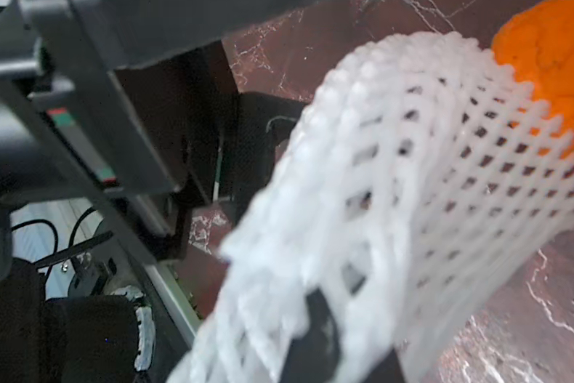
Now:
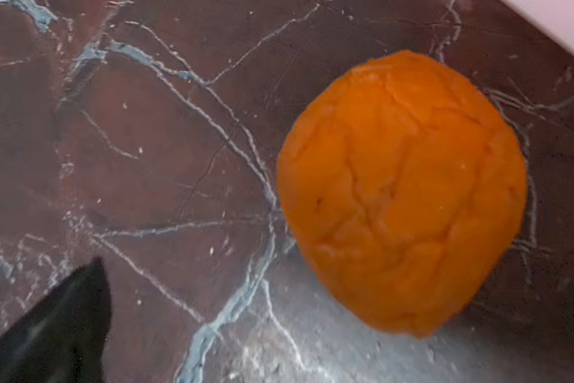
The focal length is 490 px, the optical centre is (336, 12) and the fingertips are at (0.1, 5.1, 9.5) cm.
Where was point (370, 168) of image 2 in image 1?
[551, 49]
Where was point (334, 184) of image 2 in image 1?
[526, 51]
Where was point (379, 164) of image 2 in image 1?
[557, 48]
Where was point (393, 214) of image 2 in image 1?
[557, 77]
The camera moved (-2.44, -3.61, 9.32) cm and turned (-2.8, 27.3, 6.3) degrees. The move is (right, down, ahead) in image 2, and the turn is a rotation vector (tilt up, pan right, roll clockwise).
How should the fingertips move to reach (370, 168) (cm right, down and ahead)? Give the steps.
In image 1: (551, 49)
Lens distortion: small
Corrected for the turn = (551, 49) rotated by (2.8, -27.3, -6.3) degrees = (307, 13)
Parallax in y = 13 - 168 = -155 px
Pixels from centre = 13 - 12 = 1 px
Depth = (focal length * move down - pixels from centre * move ahead) / parallax = (490 * (-3.61) - 1 * 9.32) / (-155) = (-1768.9 - 9.32) / (-155) = -1778.22 / (-155) = 11.5 cm
Right of the camera ≈ 0.8 cm
Down from the camera ≈ 3.4 cm
Offset = (right, down, depth) - fingertips = (0.8, 3.4, 11.5) - (0.1, 5.1, 9.5) = (0.7, -1.7, 2.0) cm
Would the fingertips close on that exact spot? no
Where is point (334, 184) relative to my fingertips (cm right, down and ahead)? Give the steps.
In image 1: (526, 51)
Lens distortion: small
Corrected for the turn = (526, 51) rotated by (2.8, -27.3, -6.3) degrees = (285, 18)
Parallax in y = 18 - 184 = -166 px
Pixels from centre = 18 - 12 = 6 px
Depth = (focal length * move down - pixels from centre * move ahead) / parallax = (490 * (-3.61) - 6 * 9.32) / (-166) = (-1768.9 - 55.92) / (-166) = -1824.82 / (-166) = 11.0 cm
Right of the camera ≈ 0.0 cm
Down from the camera ≈ 3.6 cm
Offset = (right, down, depth) - fingertips = (0.0, 3.6, 11.0) - (0.1, 5.1, 9.5) = (-0.1, -1.5, 1.5) cm
Would the fingertips close on that exact spot? no
